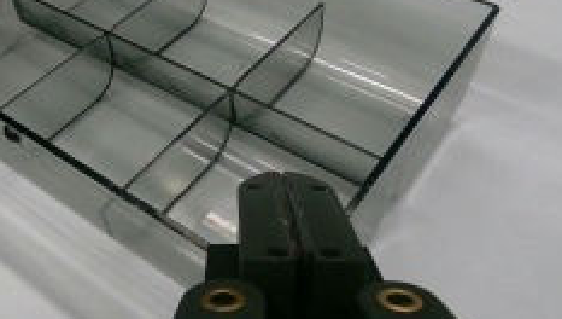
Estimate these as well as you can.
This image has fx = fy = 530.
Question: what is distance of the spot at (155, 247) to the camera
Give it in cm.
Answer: 13.6

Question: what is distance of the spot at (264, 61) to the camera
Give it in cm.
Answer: 18.4

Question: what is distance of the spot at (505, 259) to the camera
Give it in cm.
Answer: 16.3

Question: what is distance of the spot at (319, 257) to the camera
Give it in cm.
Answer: 7.5

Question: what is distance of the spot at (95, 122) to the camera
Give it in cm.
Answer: 19.8

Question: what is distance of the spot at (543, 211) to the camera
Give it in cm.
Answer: 17.6

